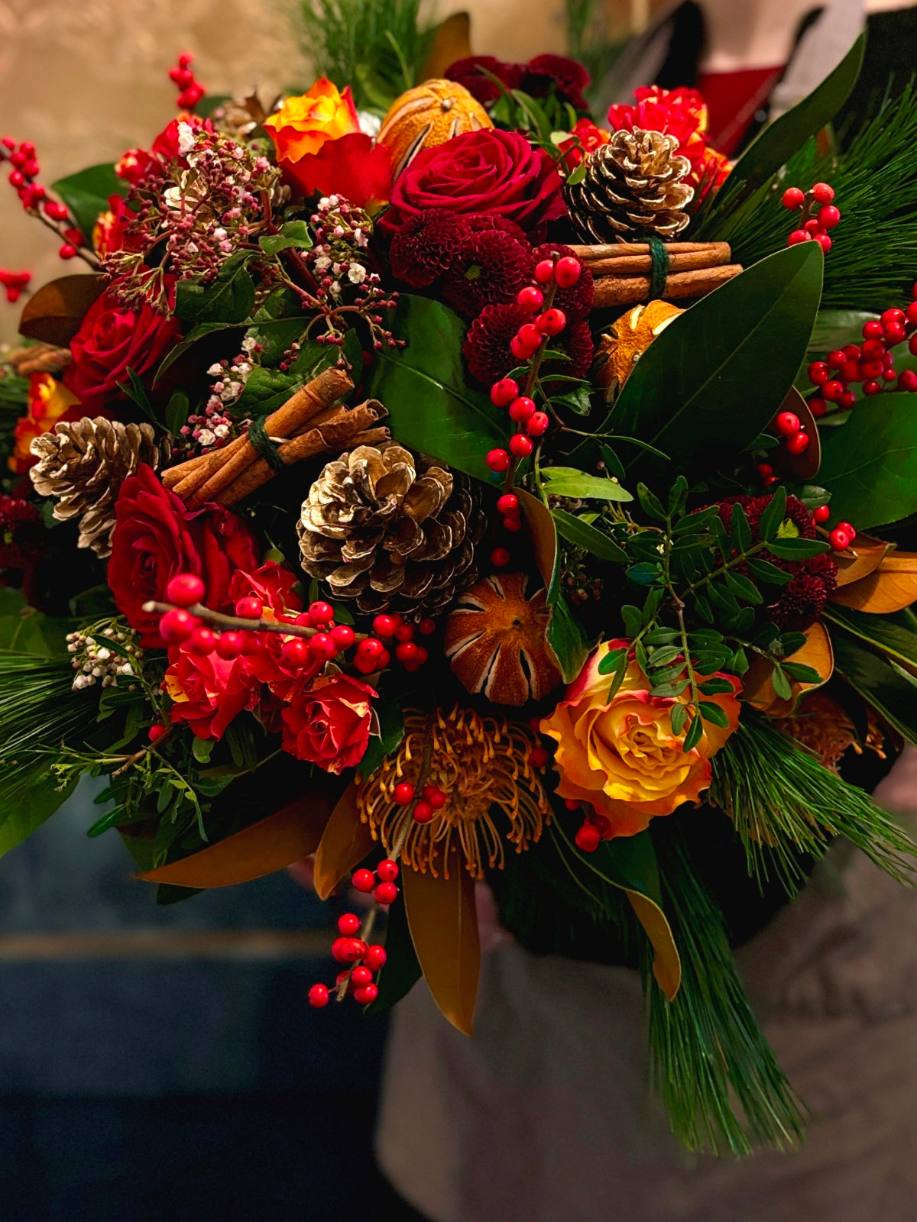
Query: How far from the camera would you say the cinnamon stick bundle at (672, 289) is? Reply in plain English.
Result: About 43.5 centimetres from the camera.
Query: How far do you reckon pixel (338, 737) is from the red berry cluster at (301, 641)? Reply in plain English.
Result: I'd say 5.0 centimetres.
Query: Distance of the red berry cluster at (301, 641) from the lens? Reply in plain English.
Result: 36.1 centimetres or so.
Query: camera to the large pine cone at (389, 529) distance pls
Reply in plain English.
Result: Maybe 40.4 centimetres.
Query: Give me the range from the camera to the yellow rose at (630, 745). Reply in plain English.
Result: Looks like 39.3 centimetres.
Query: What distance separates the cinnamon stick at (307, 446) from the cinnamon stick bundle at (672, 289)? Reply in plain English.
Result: Roughly 15.3 centimetres in a straight line.
